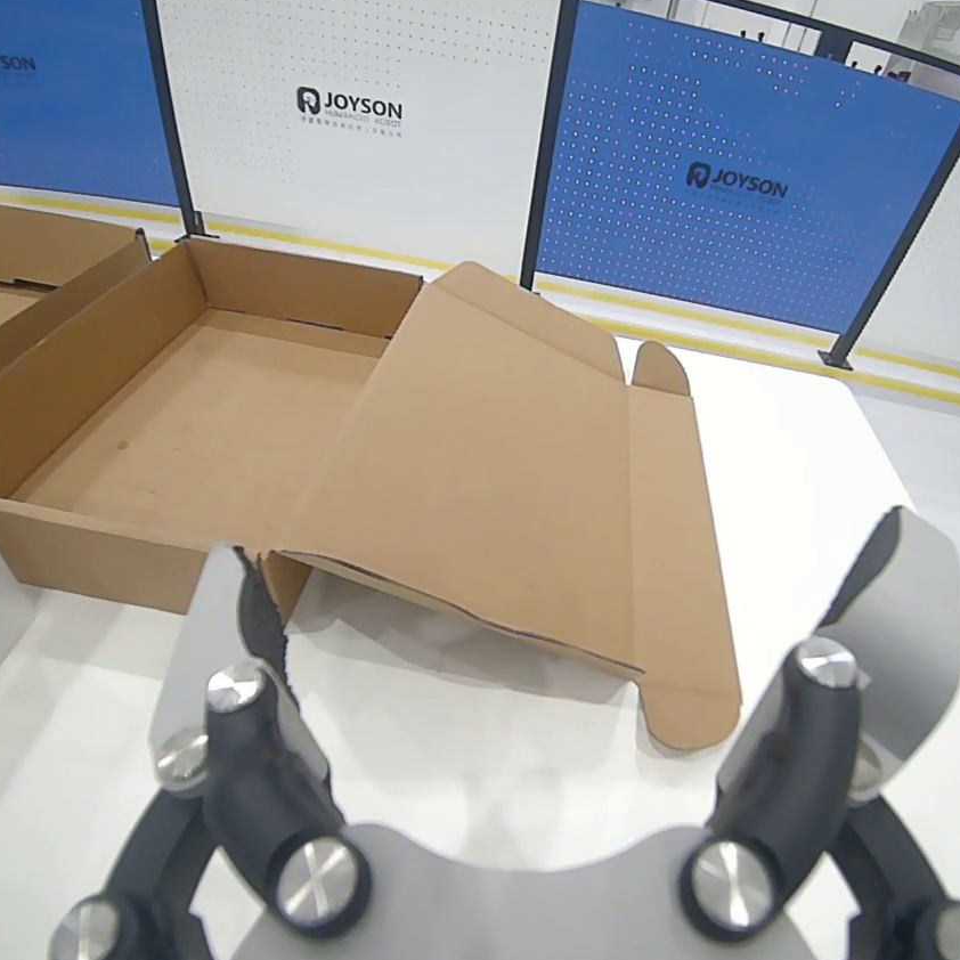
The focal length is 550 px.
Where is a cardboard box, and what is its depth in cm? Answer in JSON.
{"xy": [478, 465], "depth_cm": 34.6}
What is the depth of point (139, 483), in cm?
35.1
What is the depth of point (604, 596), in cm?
31.5
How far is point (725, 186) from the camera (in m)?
2.09
